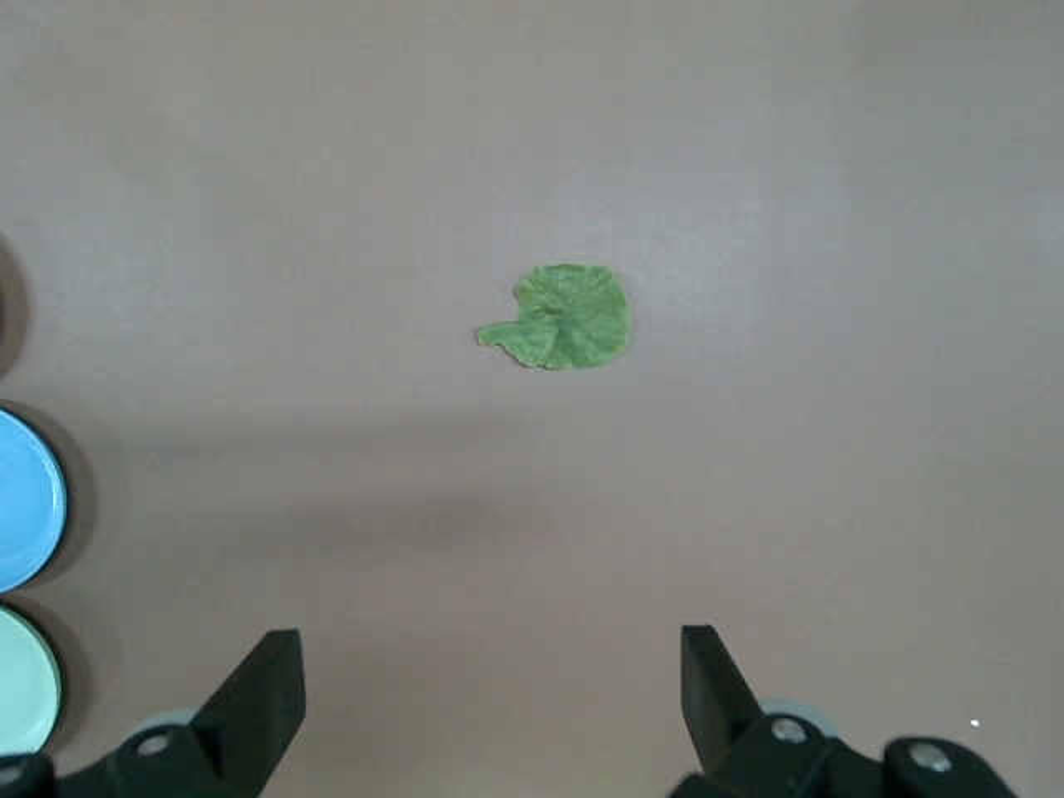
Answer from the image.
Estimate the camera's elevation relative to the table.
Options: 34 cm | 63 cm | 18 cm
63 cm
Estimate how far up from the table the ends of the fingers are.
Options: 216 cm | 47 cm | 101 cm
47 cm
